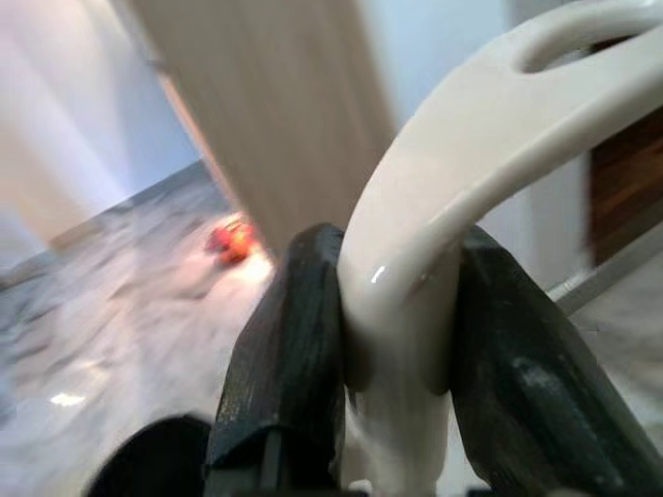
closest between pixel (x=258, y=80) and pixel (x=401, y=351):
pixel (x=401, y=351)
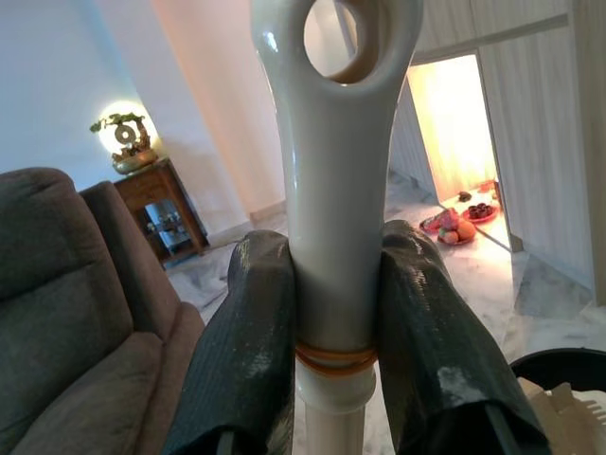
closest between pixel (x=345, y=196) and pixel (x=574, y=114):
pixel (x=345, y=196)
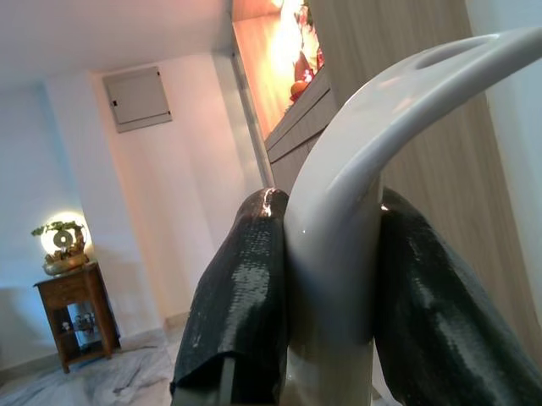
closest between pixel (x=318, y=381) and pixel (x=539, y=144):
pixel (x=318, y=381)
